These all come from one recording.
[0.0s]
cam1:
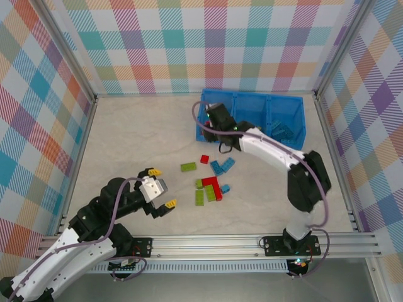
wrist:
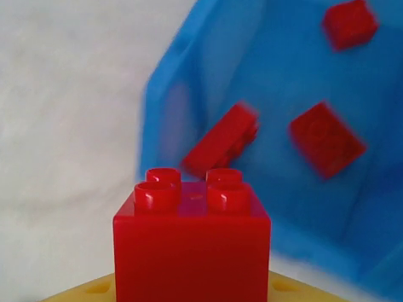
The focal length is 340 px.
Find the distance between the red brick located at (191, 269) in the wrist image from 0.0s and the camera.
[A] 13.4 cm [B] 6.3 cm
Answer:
B
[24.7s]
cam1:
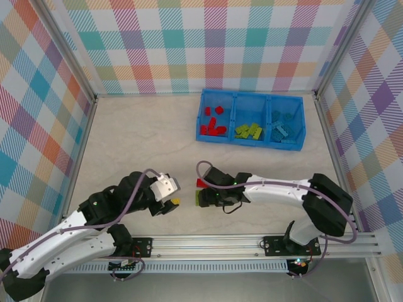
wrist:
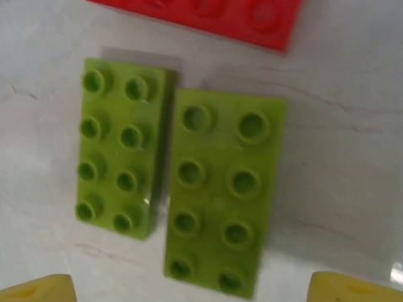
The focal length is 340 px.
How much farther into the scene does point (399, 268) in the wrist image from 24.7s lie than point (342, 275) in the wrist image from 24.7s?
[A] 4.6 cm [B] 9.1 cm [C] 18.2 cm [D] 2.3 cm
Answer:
D
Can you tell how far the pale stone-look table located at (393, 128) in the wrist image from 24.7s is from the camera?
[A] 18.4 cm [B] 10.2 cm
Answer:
B
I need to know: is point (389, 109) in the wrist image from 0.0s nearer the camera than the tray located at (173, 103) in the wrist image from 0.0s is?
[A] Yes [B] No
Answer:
B
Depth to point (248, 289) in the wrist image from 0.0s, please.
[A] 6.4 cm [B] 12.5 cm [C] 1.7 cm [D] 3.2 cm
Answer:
A
